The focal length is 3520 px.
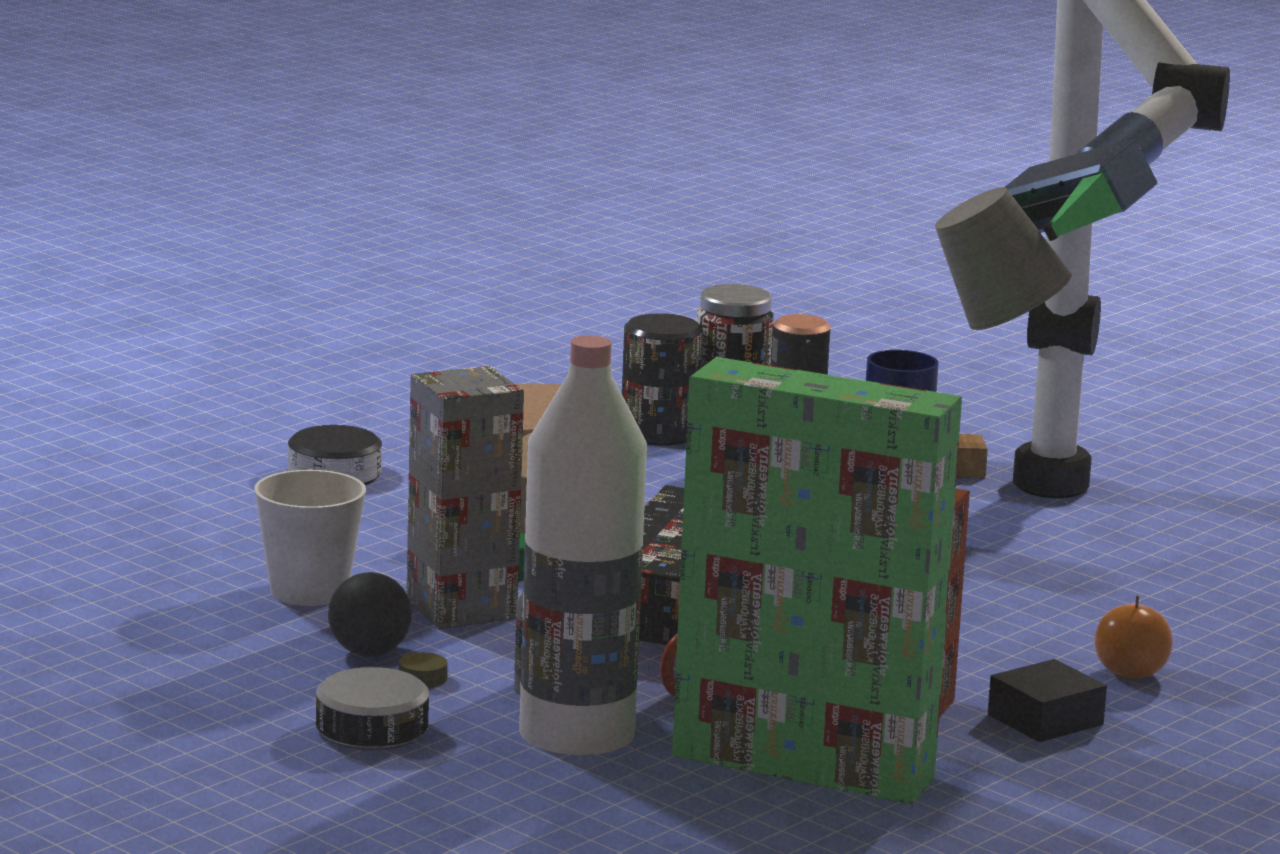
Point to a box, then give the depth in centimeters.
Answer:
(464, 495), 283.4 centimeters

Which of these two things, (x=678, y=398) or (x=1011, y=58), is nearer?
(x=678, y=398)

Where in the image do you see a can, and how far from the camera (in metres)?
[660,373], 3.288 metres

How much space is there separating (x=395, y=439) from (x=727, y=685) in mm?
776

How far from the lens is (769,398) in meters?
2.527

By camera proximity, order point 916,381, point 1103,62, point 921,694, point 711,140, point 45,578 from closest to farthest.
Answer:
point 921,694 → point 45,578 → point 916,381 → point 711,140 → point 1103,62

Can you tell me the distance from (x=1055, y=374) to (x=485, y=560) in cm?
62.2

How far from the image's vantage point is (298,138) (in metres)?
4.361

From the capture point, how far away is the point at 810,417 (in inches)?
99.17

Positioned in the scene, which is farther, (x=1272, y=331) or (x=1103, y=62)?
(x=1103, y=62)

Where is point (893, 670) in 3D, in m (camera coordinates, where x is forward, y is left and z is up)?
(2.552, -0.184, -0.176)

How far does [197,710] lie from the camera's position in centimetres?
269.0

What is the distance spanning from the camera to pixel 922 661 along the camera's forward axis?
2541 millimetres

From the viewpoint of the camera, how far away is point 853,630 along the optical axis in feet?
8.382

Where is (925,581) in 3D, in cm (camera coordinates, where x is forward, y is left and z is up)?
(252.2, -20.4, -11.1)

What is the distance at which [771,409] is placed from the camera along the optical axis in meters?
2.529

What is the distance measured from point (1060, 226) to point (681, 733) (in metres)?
0.511

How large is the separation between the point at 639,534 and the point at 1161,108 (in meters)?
0.629

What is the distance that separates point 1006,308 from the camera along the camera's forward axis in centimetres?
277.6
